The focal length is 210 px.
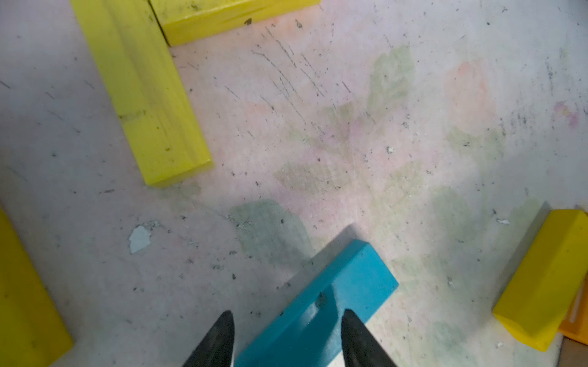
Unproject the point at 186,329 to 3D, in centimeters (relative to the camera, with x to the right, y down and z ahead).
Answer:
(-4.8, 5.9, 9.8)

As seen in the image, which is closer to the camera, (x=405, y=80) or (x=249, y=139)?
(x=249, y=139)

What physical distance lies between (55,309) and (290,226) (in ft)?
0.354

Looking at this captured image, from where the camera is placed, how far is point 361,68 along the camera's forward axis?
0.400ft

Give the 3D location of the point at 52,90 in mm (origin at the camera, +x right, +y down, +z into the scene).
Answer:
(-103, -44, 91)

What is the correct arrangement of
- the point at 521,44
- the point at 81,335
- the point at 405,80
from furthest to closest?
1. the point at 521,44
2. the point at 405,80
3. the point at 81,335

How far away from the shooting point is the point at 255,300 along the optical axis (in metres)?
0.105

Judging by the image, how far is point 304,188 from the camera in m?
0.112

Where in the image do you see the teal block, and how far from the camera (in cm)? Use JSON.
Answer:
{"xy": [337, 286], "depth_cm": 10.4}

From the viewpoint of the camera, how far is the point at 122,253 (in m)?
0.094

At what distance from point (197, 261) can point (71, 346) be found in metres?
0.060

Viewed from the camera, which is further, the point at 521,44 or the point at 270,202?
the point at 521,44

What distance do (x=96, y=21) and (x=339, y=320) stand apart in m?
0.162

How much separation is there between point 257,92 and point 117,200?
0.272ft

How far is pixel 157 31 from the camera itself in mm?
87

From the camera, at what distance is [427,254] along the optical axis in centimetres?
12.8

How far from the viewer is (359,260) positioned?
107 millimetres

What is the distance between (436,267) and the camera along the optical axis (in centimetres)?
12.9
